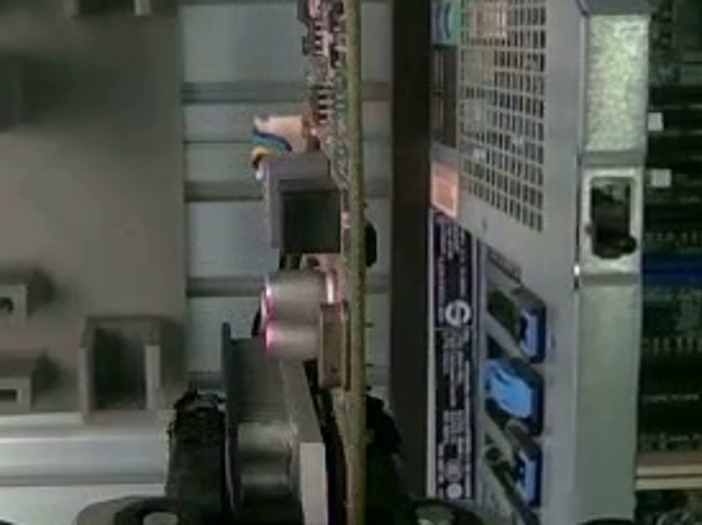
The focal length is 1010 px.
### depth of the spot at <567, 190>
25.9 cm

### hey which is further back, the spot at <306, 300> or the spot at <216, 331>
The spot at <216, 331>

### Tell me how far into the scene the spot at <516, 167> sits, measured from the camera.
29.9 cm

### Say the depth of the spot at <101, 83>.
38.5 cm

